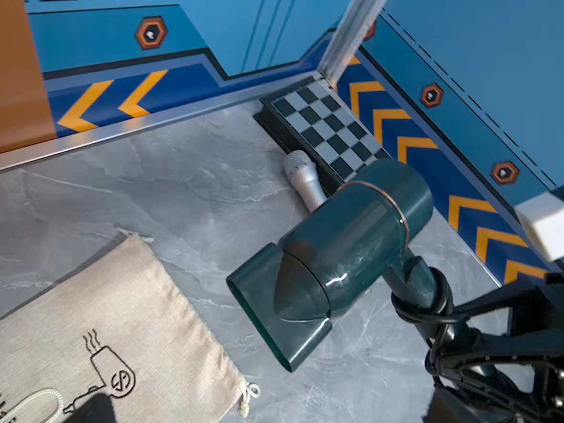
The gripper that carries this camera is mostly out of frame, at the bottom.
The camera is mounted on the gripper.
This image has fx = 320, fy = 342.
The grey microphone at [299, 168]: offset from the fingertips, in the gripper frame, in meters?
Right by 0.042 meters, then down by 0.059 meters, then forward by 0.421 meters
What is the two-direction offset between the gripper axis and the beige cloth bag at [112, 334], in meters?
Left by 0.168 meters, then down by 0.158 meters
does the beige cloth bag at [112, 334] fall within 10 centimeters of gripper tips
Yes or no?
No
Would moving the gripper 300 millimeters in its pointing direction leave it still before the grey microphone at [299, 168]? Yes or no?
Yes
